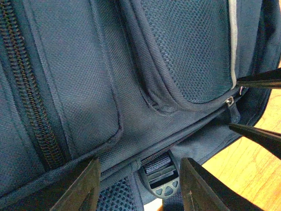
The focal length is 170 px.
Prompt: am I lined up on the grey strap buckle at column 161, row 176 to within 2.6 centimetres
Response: no

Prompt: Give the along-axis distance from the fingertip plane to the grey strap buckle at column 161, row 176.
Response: about 3.4 centimetres

